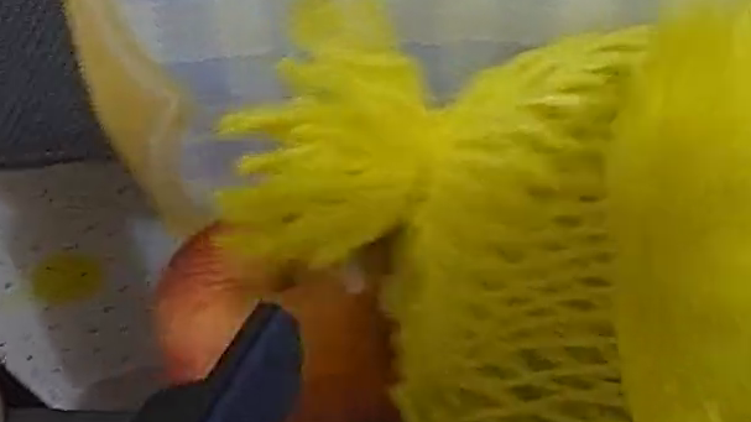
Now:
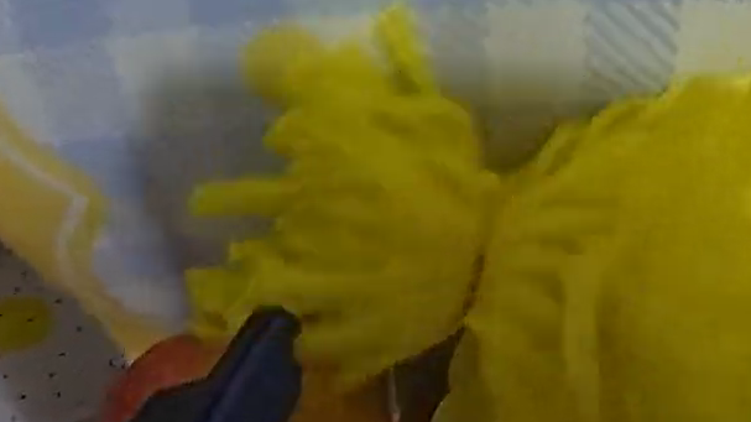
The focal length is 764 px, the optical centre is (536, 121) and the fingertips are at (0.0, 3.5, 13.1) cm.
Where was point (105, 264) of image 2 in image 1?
[183, 152]
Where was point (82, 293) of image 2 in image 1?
[157, 183]
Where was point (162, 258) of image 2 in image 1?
[221, 152]
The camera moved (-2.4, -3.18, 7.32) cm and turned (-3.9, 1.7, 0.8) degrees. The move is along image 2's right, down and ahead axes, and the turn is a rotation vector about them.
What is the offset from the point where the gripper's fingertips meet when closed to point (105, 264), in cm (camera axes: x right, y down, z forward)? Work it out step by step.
Same point in image 1: (183, 152)
Lens distortion: too large to triangulate
Estimated depth ≈ 13.6 cm
Right of the camera ≈ -8.8 cm
Down from the camera ≈ 2.9 cm
Offset = (right, down, depth) − fingertips = (-8.8, 2.9, 13.6) − (0.0, 3.5, 13.1) = (-8.8, -0.6, 0.5) cm
Between the fingers? no
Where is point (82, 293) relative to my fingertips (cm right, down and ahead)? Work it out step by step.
Same point in image 1: (157, 183)
Lens distortion: too large to triangulate
Estimated depth ≈ 14.3 cm
Right of the camera ≈ -10.0 cm
Down from the camera ≈ 3.8 cm
Offset = (right, down, depth) − fingertips = (-10.0, 3.8, 14.3) − (0.0, 3.5, 13.1) = (-10.0, 0.3, 1.2) cm
Between the fingers? no
